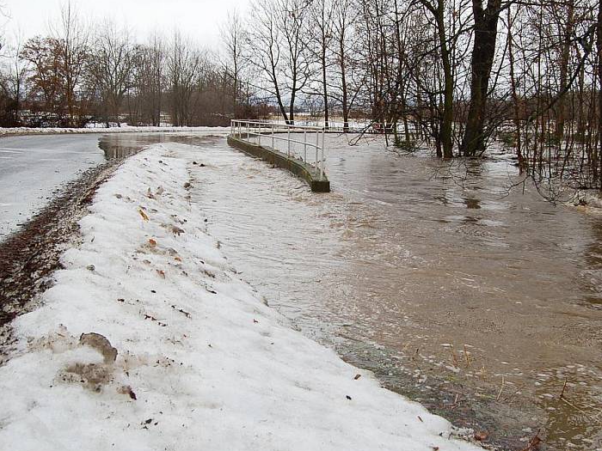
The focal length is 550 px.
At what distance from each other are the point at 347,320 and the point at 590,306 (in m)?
2.31

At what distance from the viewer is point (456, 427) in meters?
3.12

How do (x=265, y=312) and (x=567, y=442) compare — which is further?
(x=265, y=312)

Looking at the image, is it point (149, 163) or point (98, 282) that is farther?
point (149, 163)

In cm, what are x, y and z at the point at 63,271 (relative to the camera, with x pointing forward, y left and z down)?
(401, 170, 33)

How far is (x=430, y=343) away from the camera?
4.30 metres

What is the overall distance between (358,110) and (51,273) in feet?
25.0

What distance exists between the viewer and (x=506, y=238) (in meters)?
7.79

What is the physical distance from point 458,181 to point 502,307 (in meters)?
9.63

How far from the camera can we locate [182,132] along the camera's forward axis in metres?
39.7

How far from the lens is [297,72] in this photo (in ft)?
161

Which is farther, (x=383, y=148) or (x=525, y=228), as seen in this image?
(x=383, y=148)

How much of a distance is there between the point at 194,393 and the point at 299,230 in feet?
18.0

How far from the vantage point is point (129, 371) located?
2830mm

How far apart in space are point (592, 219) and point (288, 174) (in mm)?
7383

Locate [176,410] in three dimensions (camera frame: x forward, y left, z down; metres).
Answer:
(2.62, 0.58, 0.87)

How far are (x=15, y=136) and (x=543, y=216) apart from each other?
25504 mm

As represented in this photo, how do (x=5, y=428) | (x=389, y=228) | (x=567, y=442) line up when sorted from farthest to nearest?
(x=389, y=228)
(x=567, y=442)
(x=5, y=428)

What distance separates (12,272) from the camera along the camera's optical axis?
485 centimetres

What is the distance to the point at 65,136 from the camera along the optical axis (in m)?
29.5

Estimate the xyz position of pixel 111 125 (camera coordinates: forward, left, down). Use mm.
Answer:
(47416, 16036, -8445)

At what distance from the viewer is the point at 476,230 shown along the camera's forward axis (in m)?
8.28

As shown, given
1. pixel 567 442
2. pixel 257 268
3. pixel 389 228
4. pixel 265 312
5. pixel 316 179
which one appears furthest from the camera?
pixel 316 179
